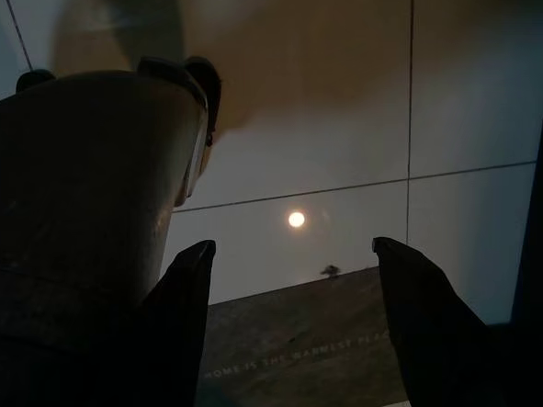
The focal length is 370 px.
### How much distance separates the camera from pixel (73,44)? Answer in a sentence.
Measured from the camera, pixel (73,44) is 51.2 centimeters away.

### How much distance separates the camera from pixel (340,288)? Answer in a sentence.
Measured from the camera, pixel (340,288) is 71.9 centimeters away.

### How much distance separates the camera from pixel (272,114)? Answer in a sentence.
Measured from the camera, pixel (272,114) is 57.7 centimeters away.

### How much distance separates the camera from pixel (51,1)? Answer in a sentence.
Measured from the camera, pixel (51,1) is 49.0 centimeters away.

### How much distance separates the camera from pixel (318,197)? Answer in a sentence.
Measured from the camera, pixel (318,197) is 64.2 centimeters away.

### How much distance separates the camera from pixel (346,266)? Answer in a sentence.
Measured from the camera, pixel (346,266) is 70.1 centimeters away.

